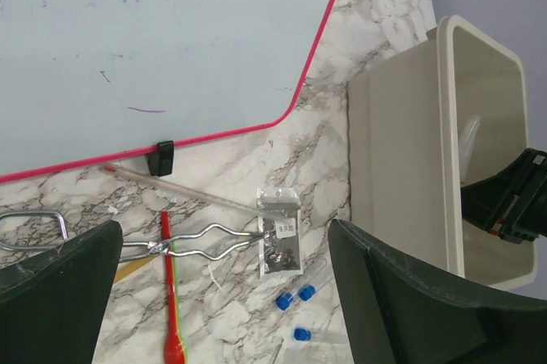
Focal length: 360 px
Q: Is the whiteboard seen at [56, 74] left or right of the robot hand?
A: left
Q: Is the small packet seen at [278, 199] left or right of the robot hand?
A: right
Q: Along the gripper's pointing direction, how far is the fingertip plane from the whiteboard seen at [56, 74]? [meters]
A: 0.098 m
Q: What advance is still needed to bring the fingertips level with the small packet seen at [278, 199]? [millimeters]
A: 157 mm
